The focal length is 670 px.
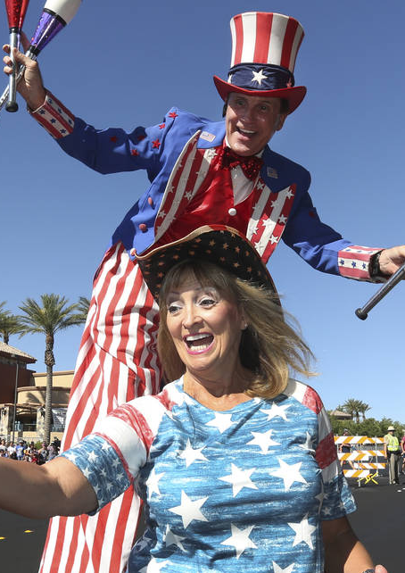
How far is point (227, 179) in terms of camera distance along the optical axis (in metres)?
2.41

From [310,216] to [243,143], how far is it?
1.31 ft

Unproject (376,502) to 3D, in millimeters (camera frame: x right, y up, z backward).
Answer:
(3567, -4426, -13631)

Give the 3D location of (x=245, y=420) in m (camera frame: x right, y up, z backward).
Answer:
(0.10, -0.32, -1.58)

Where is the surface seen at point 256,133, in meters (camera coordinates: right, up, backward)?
(0.19, 0.53, -2.36)

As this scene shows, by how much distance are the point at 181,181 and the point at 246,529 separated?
50.6 inches

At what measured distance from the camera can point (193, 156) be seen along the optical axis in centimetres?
236

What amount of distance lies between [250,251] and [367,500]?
45.7 feet

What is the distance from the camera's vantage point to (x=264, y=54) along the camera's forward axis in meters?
2.35

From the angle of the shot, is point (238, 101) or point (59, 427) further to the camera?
point (59, 427)

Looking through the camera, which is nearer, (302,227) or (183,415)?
(183,415)

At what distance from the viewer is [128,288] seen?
7.53 feet

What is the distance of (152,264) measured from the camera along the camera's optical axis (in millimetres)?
1930

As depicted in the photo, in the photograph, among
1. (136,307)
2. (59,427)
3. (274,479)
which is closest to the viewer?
(274,479)

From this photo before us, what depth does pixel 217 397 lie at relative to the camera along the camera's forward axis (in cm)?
170

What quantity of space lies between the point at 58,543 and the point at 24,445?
33.4 meters

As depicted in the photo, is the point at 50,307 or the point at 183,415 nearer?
the point at 183,415

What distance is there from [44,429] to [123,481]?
45.7m

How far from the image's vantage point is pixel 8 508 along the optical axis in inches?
46.7

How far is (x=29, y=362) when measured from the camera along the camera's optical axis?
59.4 meters

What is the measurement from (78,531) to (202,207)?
3.75ft

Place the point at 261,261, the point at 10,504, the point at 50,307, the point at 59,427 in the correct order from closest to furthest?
1. the point at 10,504
2. the point at 261,261
3. the point at 50,307
4. the point at 59,427

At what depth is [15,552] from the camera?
729cm
